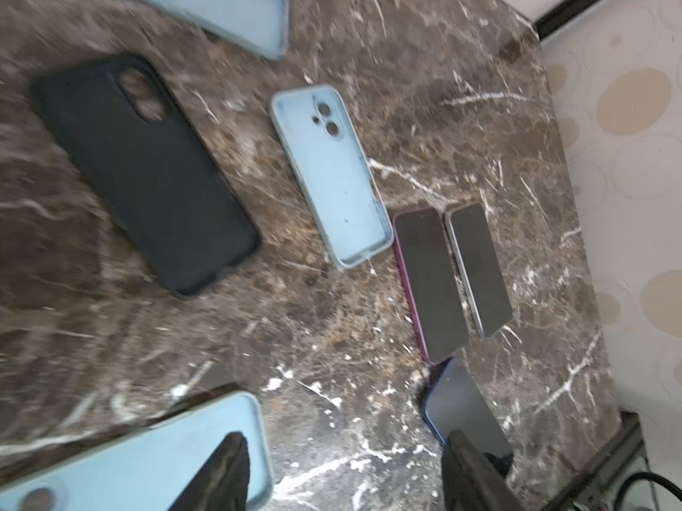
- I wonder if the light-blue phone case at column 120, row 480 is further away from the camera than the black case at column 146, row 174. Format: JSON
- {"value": false}
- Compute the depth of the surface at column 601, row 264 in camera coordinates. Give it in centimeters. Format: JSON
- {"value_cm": 63}
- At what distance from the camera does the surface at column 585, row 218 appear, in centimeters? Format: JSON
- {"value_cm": 65}
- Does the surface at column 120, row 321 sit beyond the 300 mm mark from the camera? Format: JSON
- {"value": false}
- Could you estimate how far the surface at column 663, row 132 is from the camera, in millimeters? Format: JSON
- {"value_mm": 557}
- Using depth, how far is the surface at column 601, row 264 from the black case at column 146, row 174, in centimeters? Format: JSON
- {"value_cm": 75}
